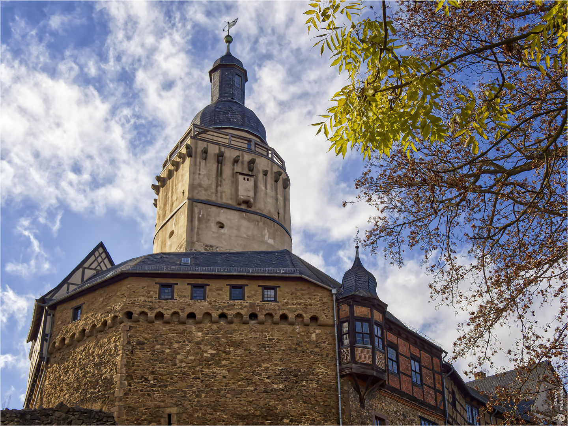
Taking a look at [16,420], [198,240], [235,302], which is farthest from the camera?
[198,240]

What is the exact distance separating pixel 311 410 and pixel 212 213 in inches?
608

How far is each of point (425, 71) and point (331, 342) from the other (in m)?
18.8

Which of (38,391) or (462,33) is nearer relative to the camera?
(462,33)

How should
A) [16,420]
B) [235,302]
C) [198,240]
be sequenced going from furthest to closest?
[198,240]
[235,302]
[16,420]

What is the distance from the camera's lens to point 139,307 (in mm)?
26250

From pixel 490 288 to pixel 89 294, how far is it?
20.7 meters

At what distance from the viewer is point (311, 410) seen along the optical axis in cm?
2453

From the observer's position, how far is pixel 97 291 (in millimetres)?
28016

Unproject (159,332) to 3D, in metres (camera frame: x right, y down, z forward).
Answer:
(-4.66, 4.46, 25.83)

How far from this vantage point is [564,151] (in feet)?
32.1

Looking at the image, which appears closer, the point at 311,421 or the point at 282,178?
the point at 311,421

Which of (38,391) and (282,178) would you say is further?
(282,178)

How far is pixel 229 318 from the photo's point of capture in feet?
86.0

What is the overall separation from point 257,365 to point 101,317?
21.4 feet

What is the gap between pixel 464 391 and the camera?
1321 inches

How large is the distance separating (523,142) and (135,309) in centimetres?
1880

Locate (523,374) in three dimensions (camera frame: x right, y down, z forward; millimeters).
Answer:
(4005, 2706, 11555)

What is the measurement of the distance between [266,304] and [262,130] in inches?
803

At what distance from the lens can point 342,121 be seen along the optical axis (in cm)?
865

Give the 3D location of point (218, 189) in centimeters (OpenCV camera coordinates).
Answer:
(-366, -133, 3856)

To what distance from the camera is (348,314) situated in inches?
1038

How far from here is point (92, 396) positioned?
82.5ft
